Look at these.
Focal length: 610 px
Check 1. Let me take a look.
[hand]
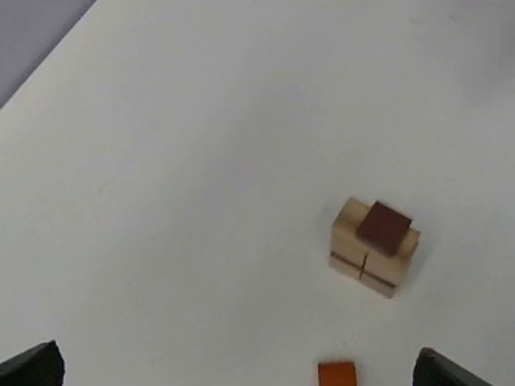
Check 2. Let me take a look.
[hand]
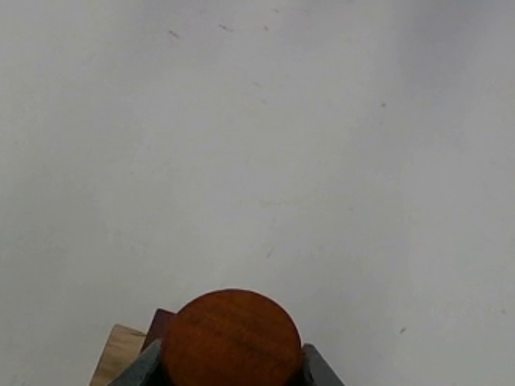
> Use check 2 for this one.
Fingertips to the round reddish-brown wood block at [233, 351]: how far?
~2.3 centimeters
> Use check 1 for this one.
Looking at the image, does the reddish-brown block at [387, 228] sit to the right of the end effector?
yes
